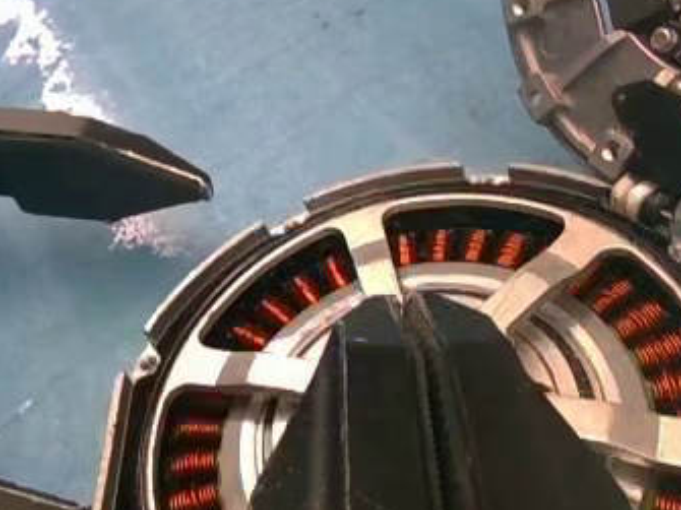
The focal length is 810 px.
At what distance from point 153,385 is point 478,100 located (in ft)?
0.402

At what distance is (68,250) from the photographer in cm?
20.7

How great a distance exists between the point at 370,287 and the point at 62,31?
22.3 cm

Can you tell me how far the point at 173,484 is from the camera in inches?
4.38

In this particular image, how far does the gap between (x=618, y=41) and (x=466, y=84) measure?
86 millimetres

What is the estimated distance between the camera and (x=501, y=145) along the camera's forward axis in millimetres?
192

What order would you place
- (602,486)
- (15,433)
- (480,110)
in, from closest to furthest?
1. (602,486)
2. (15,433)
3. (480,110)

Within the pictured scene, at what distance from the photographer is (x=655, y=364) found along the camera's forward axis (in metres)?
0.112

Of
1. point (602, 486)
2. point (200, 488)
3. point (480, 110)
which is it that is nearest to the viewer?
point (602, 486)

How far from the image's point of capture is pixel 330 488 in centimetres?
6.4

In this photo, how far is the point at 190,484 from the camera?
11.2 cm

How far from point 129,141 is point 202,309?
0.066 m

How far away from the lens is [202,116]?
0.233 m

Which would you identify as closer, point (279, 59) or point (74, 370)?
point (74, 370)

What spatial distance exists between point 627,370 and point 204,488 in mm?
61

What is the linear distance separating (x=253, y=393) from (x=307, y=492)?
0.055 m

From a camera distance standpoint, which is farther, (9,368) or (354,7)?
(354,7)

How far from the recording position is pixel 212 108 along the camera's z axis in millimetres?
235

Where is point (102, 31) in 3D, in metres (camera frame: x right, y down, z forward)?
(-0.087, -0.082, 0.288)

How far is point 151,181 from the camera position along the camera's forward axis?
175 millimetres

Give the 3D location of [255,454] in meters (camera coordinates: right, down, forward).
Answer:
(-0.012, 0.028, 0.114)

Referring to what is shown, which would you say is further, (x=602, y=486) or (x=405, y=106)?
(x=405, y=106)

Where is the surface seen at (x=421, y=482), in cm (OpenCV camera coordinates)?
(0.7, 1.8, 6.5)
